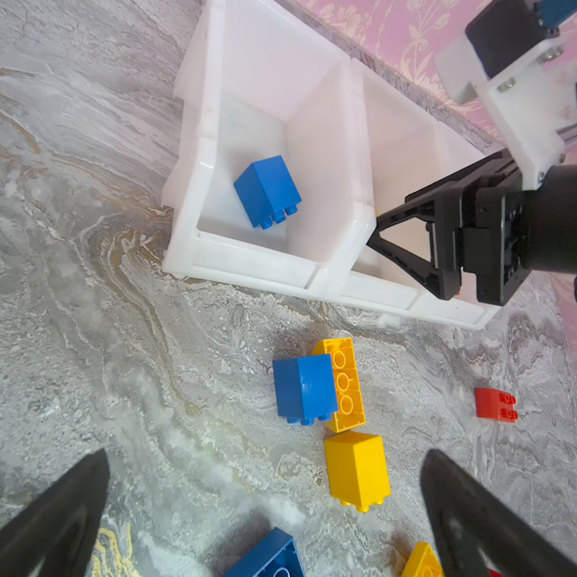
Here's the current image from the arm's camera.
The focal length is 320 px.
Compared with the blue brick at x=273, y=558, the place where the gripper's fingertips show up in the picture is higher.
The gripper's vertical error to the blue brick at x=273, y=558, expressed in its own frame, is 0.135m down.
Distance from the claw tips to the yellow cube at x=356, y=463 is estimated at 0.166m.
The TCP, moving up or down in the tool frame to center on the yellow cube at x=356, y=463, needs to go 0.123m down.
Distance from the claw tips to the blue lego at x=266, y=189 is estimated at 0.187m.
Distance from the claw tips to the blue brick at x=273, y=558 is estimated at 0.141m.
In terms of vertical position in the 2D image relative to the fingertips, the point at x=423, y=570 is further down.
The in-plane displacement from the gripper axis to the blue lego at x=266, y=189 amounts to 0.002m right and 0.038m up.
